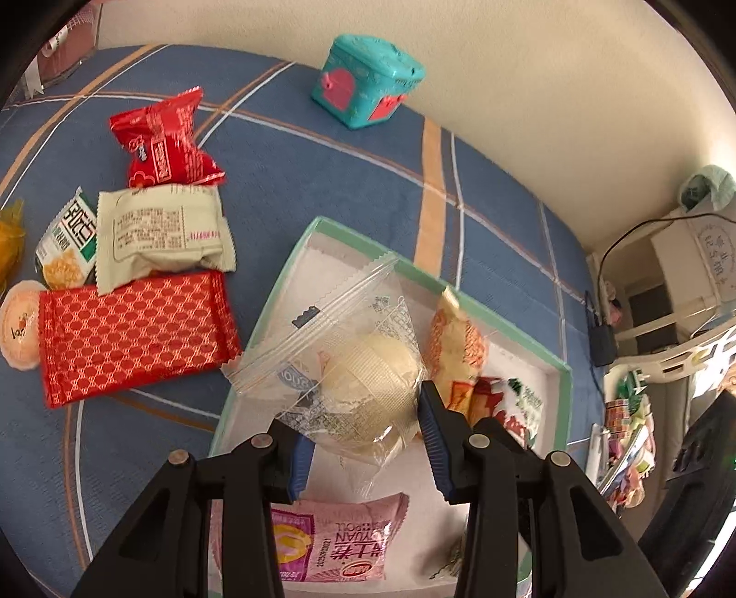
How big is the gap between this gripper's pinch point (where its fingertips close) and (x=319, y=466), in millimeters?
59

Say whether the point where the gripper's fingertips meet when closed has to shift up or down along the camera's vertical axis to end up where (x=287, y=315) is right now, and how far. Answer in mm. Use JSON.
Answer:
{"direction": "up", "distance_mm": 35}

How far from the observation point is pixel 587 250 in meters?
0.49

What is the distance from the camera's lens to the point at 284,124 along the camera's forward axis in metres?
0.20

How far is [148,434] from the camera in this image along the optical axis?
0.11 metres

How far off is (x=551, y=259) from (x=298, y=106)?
0.38 metres

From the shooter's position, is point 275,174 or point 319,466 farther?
point 275,174

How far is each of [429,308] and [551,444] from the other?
202 mm

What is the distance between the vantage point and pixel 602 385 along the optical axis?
353 millimetres

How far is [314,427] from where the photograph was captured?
0.296 feet

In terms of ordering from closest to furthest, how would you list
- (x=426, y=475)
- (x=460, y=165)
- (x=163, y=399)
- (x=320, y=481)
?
1. (x=163, y=399)
2. (x=320, y=481)
3. (x=426, y=475)
4. (x=460, y=165)

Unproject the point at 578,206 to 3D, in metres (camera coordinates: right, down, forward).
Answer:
(0.412, -0.213, 0.406)

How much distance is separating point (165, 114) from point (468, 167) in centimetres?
32.8

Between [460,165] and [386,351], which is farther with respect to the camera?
[460,165]

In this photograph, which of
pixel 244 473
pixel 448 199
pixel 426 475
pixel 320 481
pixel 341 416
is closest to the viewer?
pixel 244 473

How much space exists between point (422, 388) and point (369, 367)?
26mm

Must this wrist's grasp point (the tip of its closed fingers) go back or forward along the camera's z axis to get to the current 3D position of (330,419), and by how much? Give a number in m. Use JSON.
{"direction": "back", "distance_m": 0.038}

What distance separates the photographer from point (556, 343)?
0.29m

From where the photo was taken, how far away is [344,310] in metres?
0.10

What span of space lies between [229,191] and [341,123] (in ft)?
0.47

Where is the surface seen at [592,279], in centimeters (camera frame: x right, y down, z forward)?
(50.6, -8.2, 48.1)

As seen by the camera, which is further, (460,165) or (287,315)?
(460,165)

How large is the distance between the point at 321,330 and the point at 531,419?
0.645 feet

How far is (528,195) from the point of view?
38.1 cm

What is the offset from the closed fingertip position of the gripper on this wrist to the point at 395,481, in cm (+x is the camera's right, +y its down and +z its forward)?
(1.9, 7.2, 2.9)

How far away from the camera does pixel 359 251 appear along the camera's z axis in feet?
0.57

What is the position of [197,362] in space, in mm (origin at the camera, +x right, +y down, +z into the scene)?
(-85, 23, 123)
